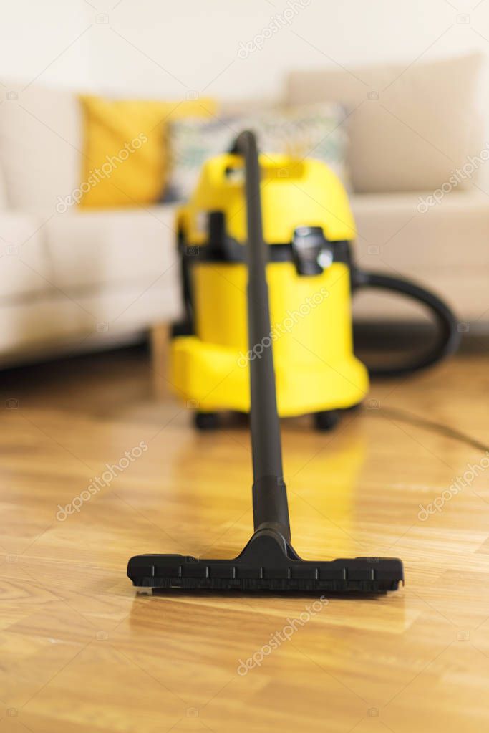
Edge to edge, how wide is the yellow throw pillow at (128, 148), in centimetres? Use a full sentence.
The true width of the yellow throw pillow at (128, 148) is 39 centimetres.
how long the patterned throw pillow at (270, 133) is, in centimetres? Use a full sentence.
The length of the patterned throw pillow at (270, 133) is about 43 centimetres.
